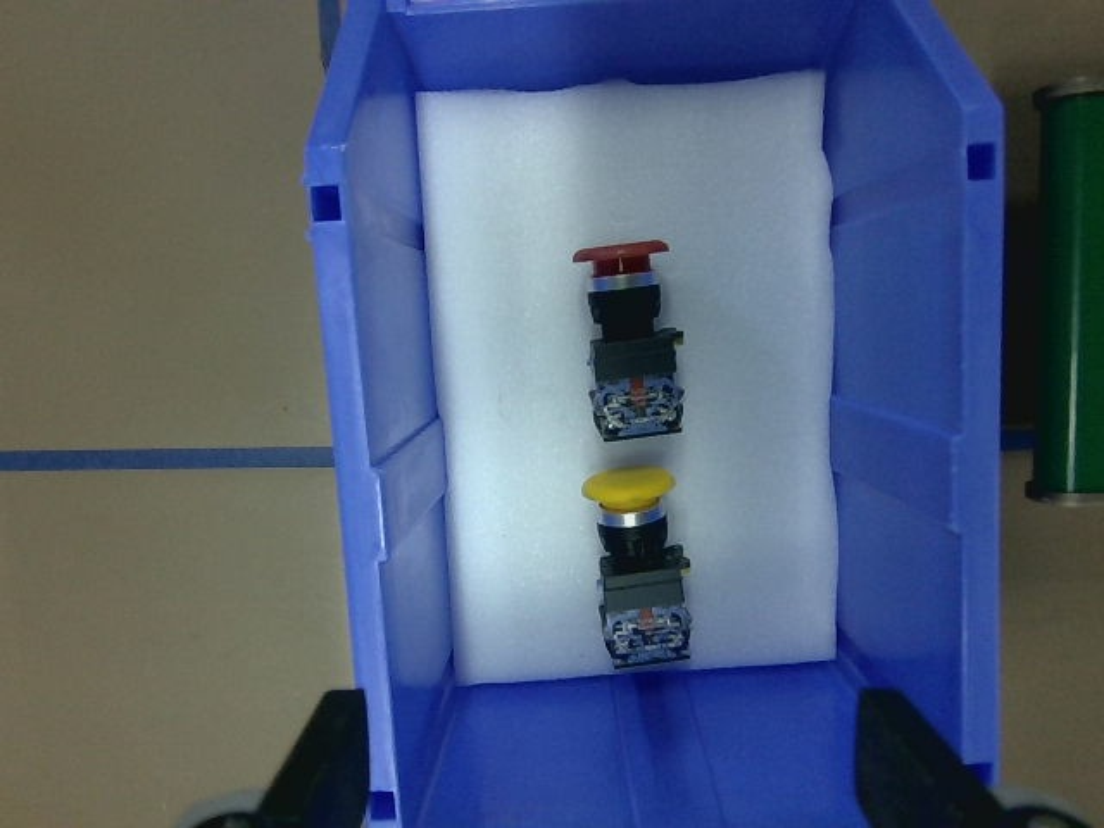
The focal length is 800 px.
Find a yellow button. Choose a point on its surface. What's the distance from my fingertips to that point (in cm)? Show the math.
Where the fingertips would meet: at (618, 704), depth ~ 16.0 cm
Yellow button: at (623, 490), depth ~ 32.8 cm
Ahead = object depth - fingertip depth = 32.8 - 16.0 = 16.8 cm
Right of the fingertips ~ 1.5 cm
Down from the fingertips ~ -2.7 cm
Straight-line distance = sqrt(ahead**2 + right**2 + down**2) = sqrt(16.8**2 + 1.5**2 + (-2.7)**2) = 17.1 cm
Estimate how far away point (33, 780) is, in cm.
40.5
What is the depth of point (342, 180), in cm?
23.8
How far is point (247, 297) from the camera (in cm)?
37.3
